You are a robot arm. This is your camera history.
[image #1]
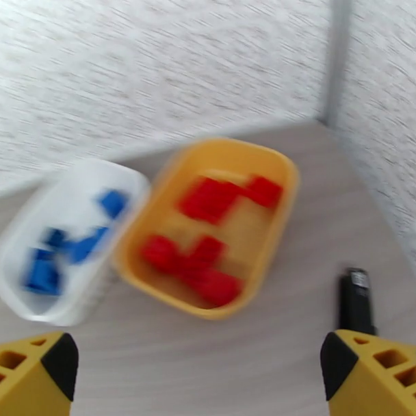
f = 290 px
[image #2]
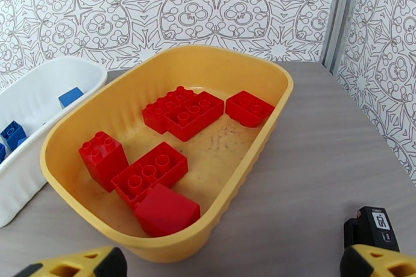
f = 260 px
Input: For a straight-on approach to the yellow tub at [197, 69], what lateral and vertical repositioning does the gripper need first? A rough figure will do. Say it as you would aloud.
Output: left two inches; up one inch
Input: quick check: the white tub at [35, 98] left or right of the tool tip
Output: left
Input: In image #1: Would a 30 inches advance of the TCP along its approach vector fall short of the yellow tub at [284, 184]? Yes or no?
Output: no
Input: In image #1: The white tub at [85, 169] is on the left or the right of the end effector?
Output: left
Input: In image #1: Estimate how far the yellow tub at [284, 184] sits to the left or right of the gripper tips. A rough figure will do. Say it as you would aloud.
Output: right four inches
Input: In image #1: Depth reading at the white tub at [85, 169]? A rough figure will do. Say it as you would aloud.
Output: seventeen inches
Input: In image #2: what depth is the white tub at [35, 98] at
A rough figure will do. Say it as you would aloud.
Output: eleven inches
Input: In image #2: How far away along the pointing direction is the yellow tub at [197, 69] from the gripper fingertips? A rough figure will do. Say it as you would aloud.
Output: eleven inches
